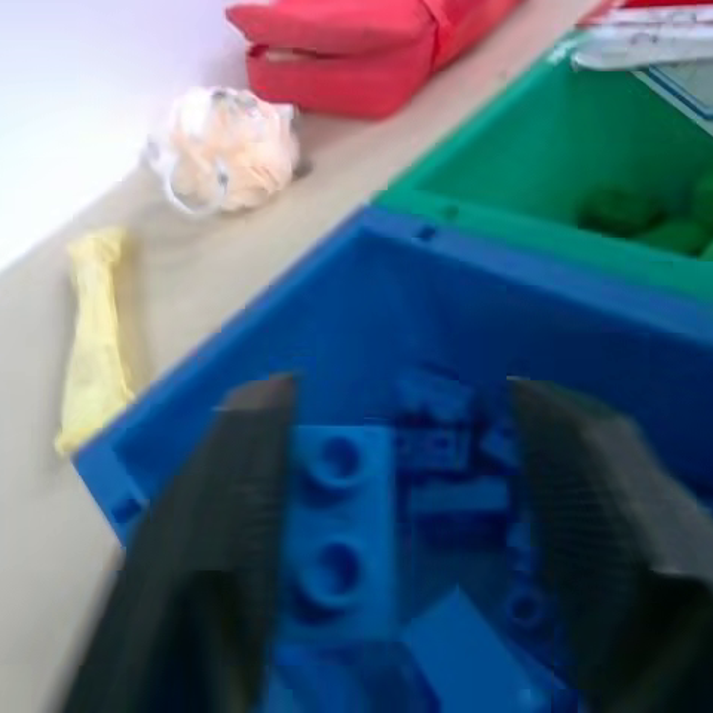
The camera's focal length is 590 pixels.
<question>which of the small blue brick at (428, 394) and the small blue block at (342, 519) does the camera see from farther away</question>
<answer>small blue brick</answer>
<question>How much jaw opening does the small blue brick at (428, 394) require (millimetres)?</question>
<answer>17</answer>
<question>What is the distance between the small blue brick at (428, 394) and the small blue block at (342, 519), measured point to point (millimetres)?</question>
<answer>125</answer>
